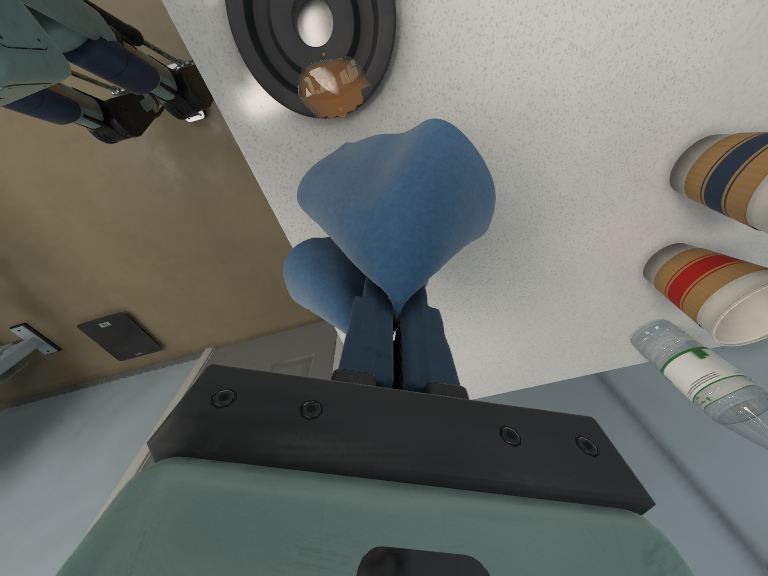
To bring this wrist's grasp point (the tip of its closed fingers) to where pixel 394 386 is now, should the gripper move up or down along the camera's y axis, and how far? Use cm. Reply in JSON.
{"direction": "down", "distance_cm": 3.5}

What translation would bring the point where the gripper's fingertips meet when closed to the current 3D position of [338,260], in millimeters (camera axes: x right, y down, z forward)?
(-37, -24, 48)

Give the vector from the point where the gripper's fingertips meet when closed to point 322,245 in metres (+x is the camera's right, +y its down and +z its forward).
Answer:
(-0.051, -0.037, 0.058)

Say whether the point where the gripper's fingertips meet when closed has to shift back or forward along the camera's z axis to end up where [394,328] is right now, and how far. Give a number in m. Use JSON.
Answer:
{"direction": "back", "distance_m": 0.031}

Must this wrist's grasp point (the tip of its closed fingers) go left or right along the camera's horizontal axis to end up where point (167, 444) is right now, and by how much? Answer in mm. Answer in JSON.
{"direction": "left", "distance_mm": 41}

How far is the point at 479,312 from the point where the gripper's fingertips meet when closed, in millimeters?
295

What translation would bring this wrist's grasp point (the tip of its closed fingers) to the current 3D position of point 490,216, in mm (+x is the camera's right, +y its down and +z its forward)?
(61, -48, 16)

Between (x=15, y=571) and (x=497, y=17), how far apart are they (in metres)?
1.898

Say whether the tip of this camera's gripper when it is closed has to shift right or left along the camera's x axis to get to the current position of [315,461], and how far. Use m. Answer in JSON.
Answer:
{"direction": "left", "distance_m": 0.016}

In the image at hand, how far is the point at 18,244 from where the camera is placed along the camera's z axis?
1.243 metres

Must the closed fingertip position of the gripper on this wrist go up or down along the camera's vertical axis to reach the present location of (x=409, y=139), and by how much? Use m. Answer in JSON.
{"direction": "up", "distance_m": 0.085}

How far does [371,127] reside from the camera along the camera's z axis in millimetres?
272

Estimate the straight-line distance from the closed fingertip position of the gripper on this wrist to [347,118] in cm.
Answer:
20.6

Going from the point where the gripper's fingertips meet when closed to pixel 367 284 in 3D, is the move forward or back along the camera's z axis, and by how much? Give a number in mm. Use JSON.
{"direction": "back", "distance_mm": 22}

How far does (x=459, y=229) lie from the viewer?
13.8 cm

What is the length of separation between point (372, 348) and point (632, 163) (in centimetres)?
38.2

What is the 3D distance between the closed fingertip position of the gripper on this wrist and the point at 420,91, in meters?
0.216

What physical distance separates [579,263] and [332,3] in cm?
38.8

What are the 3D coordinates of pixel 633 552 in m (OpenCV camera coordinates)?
(0.040, 0.043, 0.045)

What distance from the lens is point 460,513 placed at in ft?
0.149
